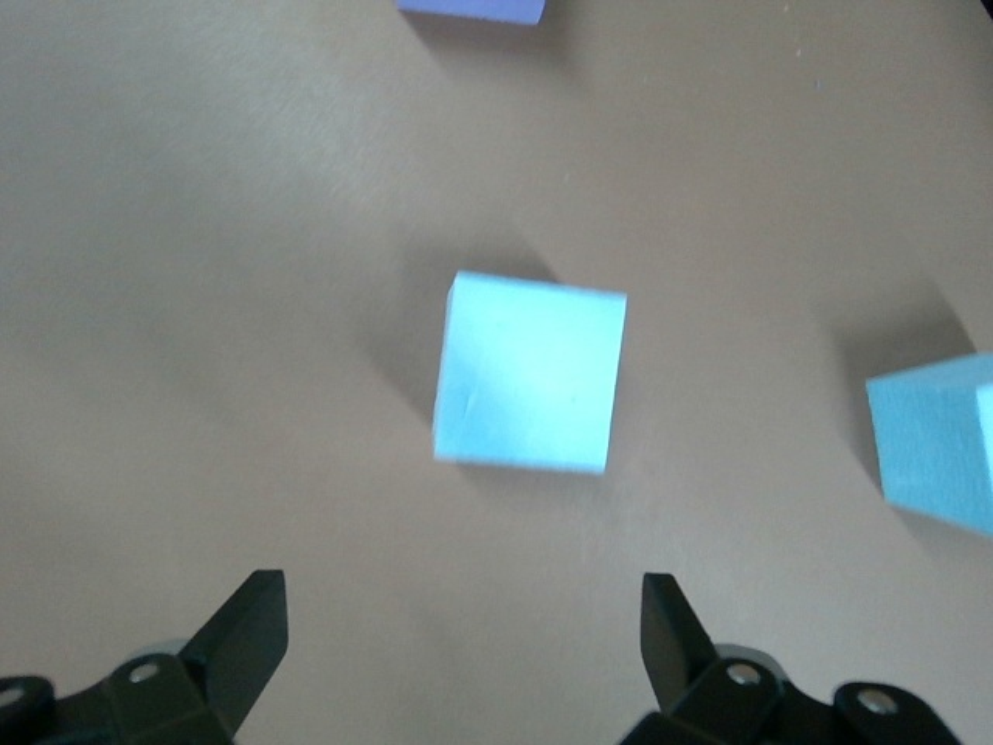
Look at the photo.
Prompt: Could you work out how far sideways the hand must move to line up with the blue block seen at (531,370)? Tell me briefly.
Response: That's 2.0 cm right.

Prompt: how far forward along the gripper's pointing direction is the blue block seen at (531,370) relative to the finger tips
Tell me briefly.
Response: 4.7 cm more.

Prompt: On the wrist camera, does the arm need to shift up or down to be pointed dead at the blue block seen at (531,370)? Answer in a sentence.
Response: Shift up, then it points at the blue block seen at (531,370).

